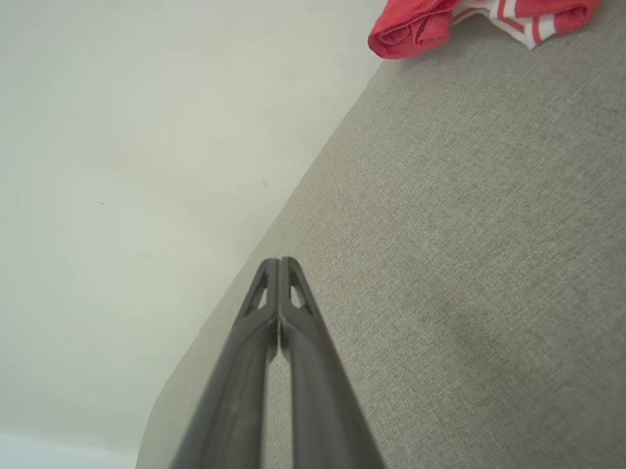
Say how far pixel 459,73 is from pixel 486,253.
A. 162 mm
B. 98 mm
A
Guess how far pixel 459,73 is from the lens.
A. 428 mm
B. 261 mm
B
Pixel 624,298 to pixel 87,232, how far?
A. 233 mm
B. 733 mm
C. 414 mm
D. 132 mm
B
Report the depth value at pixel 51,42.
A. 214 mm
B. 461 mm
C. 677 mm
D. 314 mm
B
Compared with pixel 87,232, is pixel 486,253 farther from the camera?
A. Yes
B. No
B
